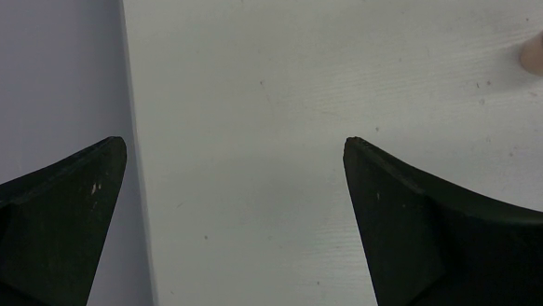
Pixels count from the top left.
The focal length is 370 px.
Q1. what depth is the tan tube seen at (527, 57) at
A1. Approximately 10.4 in.

Q2. Relative to the gripper, how far over to the left or right is the tan tube seen at (527, 57)?
A2. Right 8.4 in.

